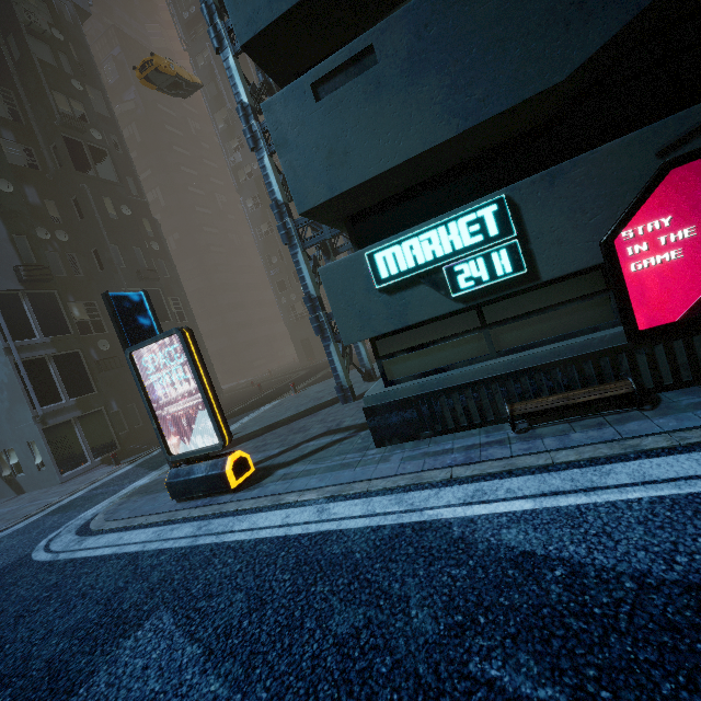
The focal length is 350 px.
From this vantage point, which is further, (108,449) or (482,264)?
(108,449)

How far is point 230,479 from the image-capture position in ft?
22.1

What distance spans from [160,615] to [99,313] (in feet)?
67.9

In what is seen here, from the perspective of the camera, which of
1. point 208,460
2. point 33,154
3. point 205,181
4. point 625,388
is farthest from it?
point 205,181

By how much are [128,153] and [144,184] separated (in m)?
30.4

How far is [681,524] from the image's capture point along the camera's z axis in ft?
9.31

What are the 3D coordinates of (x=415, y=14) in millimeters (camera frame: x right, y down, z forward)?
(954, -4916, 5133)

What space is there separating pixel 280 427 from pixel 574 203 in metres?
9.28

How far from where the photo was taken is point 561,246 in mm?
5070

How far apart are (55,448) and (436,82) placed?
62.2 ft

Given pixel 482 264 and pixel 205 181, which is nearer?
pixel 482 264

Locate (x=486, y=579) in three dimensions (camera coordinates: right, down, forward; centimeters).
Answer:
(115, 193, 295)

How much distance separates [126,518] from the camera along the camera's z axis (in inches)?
299

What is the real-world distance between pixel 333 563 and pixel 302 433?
18.9ft

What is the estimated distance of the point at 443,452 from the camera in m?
5.44

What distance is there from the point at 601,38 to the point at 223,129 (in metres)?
40.3

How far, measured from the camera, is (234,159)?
3612 cm

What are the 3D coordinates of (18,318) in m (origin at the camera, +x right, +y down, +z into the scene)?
(-14.41, -1.40, 15.20)

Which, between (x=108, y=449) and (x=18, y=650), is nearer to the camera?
(x=18, y=650)

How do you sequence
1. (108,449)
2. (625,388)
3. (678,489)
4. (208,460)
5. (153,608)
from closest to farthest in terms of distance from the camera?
(678,489) < (153,608) < (625,388) < (208,460) < (108,449)

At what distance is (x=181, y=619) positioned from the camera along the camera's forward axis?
12.4ft

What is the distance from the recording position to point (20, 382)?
14.4 metres

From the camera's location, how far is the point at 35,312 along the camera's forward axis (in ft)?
52.0
